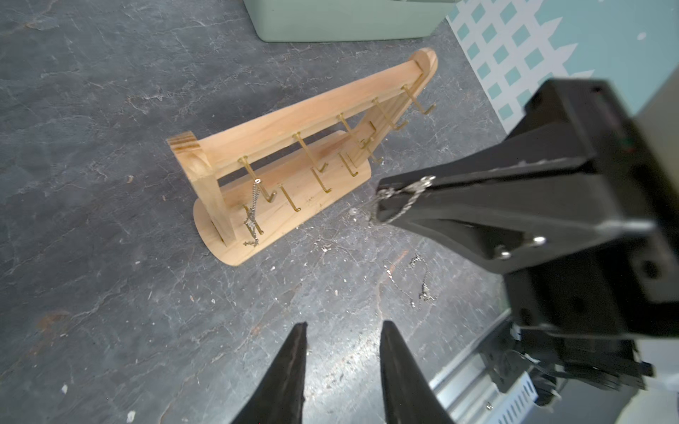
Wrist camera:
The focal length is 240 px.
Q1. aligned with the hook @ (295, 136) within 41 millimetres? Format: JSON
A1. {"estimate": false}

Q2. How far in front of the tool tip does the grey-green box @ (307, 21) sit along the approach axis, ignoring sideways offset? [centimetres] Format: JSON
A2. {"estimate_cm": 39.0}

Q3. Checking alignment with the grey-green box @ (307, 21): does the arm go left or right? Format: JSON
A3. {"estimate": "left"}

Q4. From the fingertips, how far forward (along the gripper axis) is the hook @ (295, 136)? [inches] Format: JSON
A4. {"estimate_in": 4.1}

